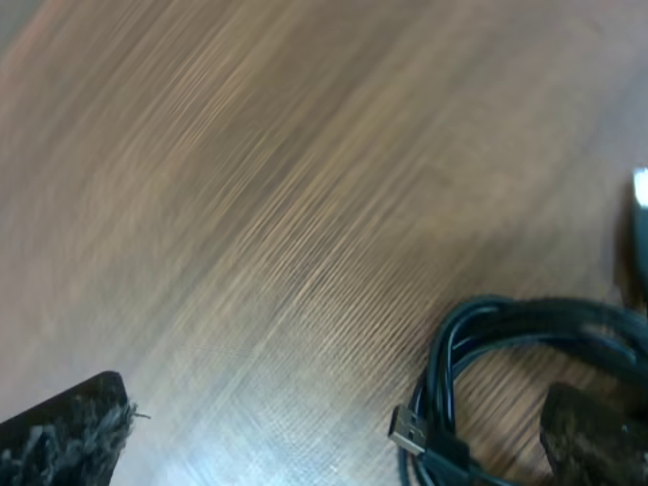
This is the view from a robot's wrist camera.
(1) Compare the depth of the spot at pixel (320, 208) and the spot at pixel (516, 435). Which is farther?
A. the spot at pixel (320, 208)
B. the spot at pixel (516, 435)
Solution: A. the spot at pixel (320, 208)
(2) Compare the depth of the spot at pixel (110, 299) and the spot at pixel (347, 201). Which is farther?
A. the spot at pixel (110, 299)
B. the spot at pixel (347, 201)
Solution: A. the spot at pixel (110, 299)
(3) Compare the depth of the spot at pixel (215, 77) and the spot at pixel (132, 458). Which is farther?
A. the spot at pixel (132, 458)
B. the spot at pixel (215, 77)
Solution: B. the spot at pixel (215, 77)
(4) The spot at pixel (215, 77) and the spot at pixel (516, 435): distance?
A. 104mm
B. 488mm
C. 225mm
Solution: C. 225mm
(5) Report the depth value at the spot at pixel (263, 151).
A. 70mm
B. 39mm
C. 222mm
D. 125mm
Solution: C. 222mm
